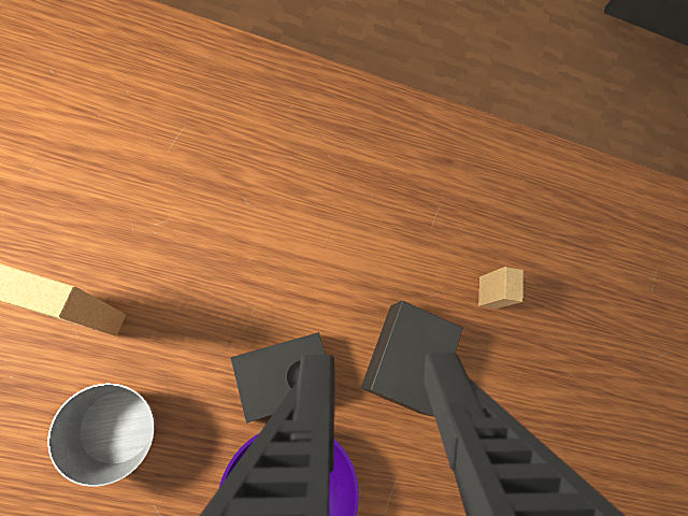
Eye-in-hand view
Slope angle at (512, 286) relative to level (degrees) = 0
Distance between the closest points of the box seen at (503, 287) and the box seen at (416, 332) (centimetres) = 4.5
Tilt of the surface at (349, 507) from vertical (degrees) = 23
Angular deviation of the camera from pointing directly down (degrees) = 19
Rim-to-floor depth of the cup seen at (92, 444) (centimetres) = 4.6
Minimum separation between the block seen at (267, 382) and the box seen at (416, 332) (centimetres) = 2.9
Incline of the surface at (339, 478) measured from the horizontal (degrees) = 55
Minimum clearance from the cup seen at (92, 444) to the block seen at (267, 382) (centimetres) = 6.6
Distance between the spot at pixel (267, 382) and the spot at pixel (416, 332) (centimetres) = 14.0
